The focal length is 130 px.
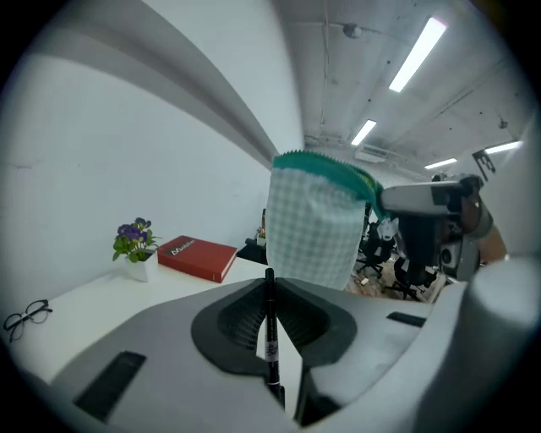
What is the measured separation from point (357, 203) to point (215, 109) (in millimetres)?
807

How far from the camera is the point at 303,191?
0.338ft

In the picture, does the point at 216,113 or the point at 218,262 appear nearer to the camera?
the point at 218,262

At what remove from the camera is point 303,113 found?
2.503 m

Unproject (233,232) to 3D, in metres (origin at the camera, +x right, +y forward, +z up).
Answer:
(-0.298, 1.070, -0.141)

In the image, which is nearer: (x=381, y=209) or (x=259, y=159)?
(x=381, y=209)

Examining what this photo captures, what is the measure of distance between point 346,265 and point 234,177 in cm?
92.7

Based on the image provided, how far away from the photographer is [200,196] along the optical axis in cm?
63.8

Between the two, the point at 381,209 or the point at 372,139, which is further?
the point at 372,139

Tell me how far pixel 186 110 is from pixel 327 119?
3.676 metres

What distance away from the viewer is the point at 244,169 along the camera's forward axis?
102.4 cm

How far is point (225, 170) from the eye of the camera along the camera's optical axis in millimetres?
787

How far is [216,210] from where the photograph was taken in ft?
2.625

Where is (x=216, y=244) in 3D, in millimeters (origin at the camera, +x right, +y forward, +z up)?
(-202, 474, -114)

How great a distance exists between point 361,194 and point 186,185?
2.135 ft

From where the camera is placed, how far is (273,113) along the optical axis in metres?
0.918

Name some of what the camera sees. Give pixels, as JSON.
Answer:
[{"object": "black pen", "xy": [270, 326]}]

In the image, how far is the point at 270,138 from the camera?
98.1 cm
